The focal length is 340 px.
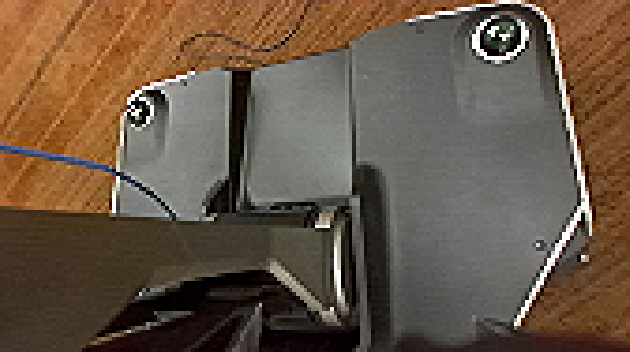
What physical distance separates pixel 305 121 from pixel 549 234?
12.88 inches

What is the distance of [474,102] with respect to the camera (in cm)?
39.5

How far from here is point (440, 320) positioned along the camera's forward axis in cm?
36.8

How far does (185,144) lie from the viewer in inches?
20.99

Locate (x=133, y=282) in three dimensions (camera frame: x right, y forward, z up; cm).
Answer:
(-8.8, 16.4, -5.2)

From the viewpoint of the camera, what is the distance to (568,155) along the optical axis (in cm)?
35.8

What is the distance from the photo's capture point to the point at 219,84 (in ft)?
1.737

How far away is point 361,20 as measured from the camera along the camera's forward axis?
0.673 m

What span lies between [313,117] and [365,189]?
14.6 cm

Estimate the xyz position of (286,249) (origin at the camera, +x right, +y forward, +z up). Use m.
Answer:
(-0.023, 0.289, -0.063)

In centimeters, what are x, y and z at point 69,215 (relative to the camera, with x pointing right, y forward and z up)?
(-10.7, 14.8, -1.7)

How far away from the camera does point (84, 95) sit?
36.65 inches

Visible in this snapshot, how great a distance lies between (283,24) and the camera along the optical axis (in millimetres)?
765

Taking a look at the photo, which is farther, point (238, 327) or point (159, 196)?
point (159, 196)

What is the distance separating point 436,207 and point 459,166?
0.055m

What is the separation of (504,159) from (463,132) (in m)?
0.053

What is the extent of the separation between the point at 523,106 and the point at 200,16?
748mm

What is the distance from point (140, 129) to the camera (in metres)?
0.568

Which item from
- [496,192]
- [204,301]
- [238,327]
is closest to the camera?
[238,327]

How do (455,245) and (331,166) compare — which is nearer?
(455,245)

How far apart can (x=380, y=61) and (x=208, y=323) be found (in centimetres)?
40.0

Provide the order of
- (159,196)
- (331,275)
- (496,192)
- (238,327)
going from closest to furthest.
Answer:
(238,327)
(331,275)
(496,192)
(159,196)

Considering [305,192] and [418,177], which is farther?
[305,192]
